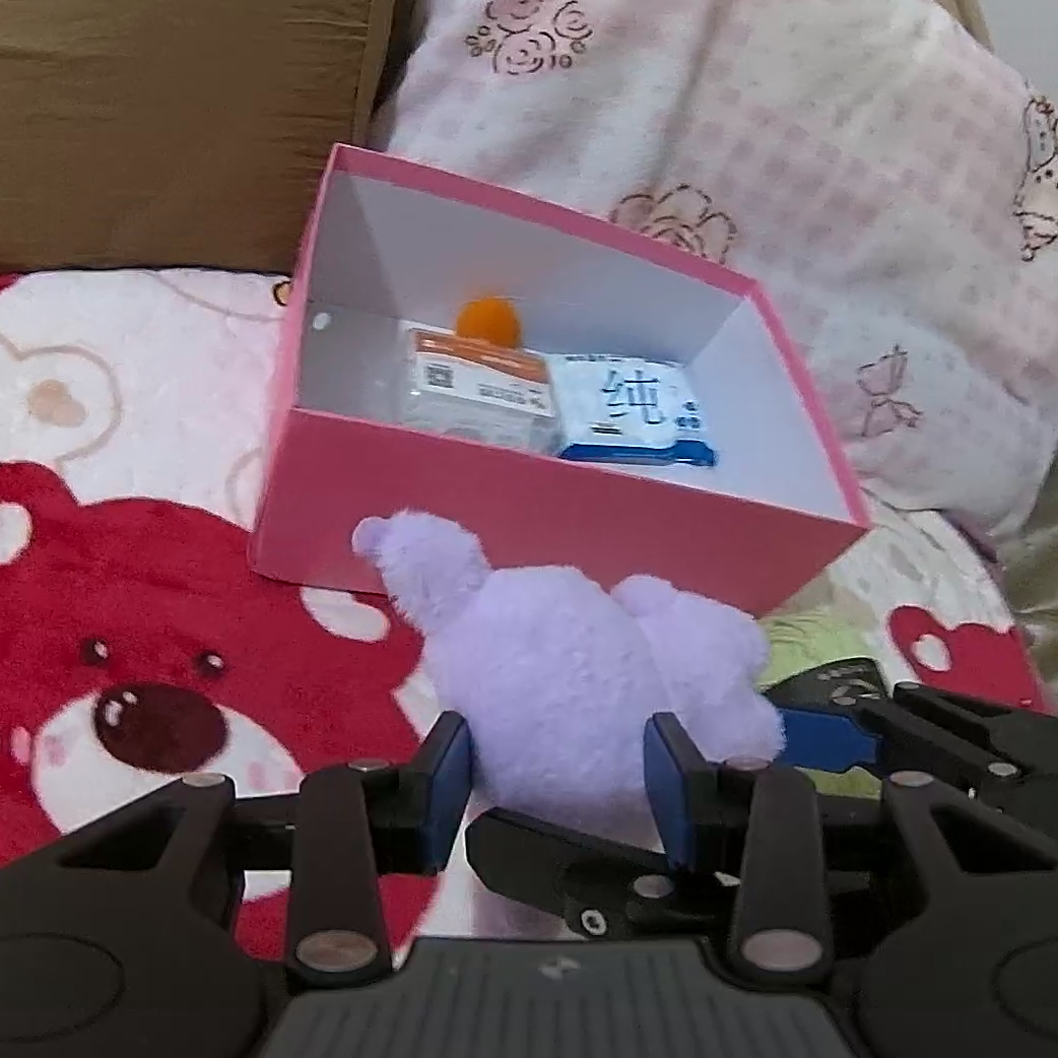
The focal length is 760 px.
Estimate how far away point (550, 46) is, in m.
0.368
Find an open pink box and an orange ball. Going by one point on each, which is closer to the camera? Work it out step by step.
Open pink box: at (546, 528), depth: about 31.2 cm
Orange ball: at (490, 317), depth: about 43.2 cm
Comparison: 31.2 < 43.2
Closer to the camera: open pink box
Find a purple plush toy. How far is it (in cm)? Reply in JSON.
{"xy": [577, 680], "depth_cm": 15.3}
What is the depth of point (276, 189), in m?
0.376
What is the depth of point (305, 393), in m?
0.387
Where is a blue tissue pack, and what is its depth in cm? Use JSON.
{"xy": [633, 411], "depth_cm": 46.8}
